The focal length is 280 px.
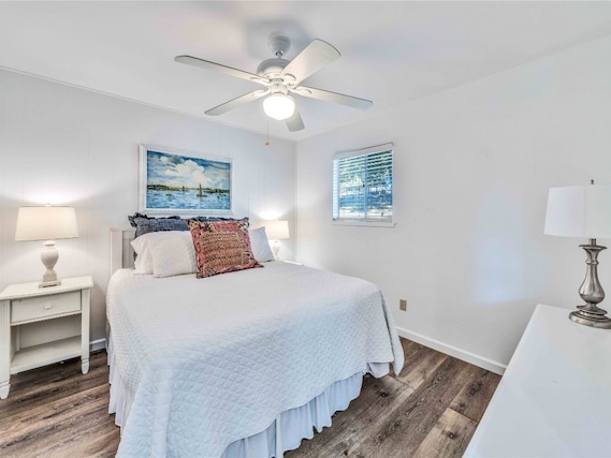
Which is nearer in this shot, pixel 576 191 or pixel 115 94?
pixel 576 191

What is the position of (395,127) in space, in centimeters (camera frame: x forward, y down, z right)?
(282, -106, 94)

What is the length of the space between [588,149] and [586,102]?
0.31m

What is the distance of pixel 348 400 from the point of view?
1.78 meters

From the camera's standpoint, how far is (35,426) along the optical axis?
1678mm

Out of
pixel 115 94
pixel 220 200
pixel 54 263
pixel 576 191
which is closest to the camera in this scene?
pixel 576 191

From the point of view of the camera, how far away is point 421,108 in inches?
102

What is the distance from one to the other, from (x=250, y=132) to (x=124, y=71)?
156 cm

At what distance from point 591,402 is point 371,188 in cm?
255

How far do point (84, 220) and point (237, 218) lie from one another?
4.88 feet

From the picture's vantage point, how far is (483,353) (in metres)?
2.23

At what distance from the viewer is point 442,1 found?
55.9 inches

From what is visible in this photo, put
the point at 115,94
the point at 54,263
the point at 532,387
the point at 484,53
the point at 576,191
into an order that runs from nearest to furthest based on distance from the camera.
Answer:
the point at 532,387 < the point at 576,191 < the point at 484,53 < the point at 54,263 < the point at 115,94

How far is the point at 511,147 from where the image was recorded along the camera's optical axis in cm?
203

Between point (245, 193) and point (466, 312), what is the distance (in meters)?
2.77

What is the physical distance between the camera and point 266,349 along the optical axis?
132 centimetres

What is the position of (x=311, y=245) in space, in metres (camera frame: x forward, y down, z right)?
(3.87, 0.23, 0.10)

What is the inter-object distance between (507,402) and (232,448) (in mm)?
1165

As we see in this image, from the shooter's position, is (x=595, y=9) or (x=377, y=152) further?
(x=377, y=152)

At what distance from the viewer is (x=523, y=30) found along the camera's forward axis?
161cm

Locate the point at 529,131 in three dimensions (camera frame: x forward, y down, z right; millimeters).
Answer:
(1942, -712, 1638)

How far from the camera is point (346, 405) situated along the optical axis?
5.79 feet
